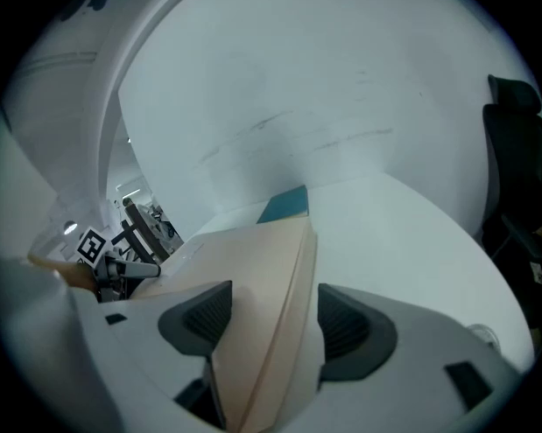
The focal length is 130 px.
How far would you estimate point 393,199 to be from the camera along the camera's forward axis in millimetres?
242

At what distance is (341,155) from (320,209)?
22.7 centimetres

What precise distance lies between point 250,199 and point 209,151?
293 mm

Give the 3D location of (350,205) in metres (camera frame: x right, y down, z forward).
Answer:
(0.203, -0.030, 0.304)

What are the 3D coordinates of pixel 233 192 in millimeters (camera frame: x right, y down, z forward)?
(-179, -117, 608)

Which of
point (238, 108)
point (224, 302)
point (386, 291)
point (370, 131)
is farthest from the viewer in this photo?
point (238, 108)

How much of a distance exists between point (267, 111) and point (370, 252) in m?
0.513

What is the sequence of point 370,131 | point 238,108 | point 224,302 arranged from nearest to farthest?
point 224,302 → point 370,131 → point 238,108

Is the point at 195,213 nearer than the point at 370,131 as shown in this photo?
No

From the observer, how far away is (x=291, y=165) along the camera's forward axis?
1.548 feet

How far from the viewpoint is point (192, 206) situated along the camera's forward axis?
75.1 centimetres

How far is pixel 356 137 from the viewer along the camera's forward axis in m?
0.353

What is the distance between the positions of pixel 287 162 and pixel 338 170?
0.188 m

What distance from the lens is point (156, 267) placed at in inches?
7.75

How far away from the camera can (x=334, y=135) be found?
1.229 ft

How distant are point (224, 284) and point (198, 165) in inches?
26.70

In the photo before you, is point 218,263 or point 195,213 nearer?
point 218,263

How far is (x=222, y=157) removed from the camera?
21.09 inches

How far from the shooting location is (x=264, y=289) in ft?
0.332

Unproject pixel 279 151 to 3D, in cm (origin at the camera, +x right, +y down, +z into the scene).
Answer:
(3.2, -24.0, 45.8)

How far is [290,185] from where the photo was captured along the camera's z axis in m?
0.510

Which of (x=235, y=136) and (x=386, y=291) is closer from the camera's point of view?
(x=386, y=291)

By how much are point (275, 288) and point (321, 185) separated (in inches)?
17.79
